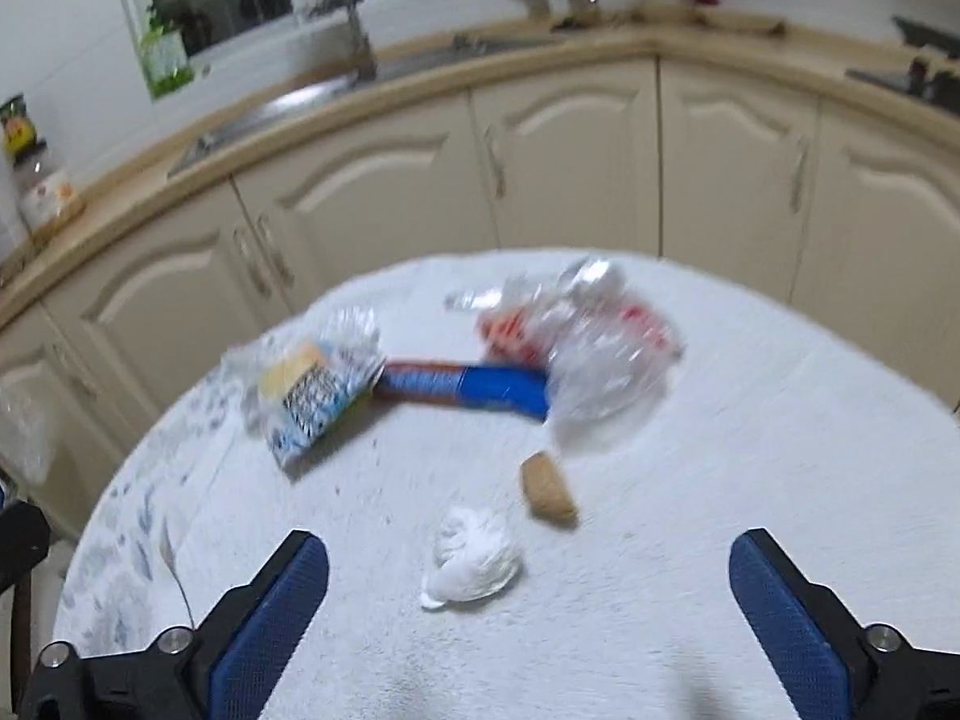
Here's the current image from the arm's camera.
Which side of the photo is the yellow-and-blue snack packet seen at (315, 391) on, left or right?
left
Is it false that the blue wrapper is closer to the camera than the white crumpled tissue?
yes
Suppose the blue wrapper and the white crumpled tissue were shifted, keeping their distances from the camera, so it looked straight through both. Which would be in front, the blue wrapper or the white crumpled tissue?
the white crumpled tissue
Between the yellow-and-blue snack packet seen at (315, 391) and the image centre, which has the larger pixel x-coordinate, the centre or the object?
the centre
